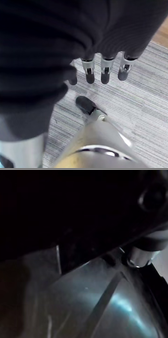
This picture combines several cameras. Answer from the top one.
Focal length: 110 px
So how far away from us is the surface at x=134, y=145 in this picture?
Approx. 54.2 centimeters.
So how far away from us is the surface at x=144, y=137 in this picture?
Approx. 54.1 centimeters.
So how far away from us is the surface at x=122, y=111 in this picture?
Approx. 56.5 centimeters.
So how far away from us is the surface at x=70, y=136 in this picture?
Approx. 58.4 centimeters.
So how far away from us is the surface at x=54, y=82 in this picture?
Approx. 6.5 centimeters.
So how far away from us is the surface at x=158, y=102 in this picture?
Approx. 55.6 centimeters.
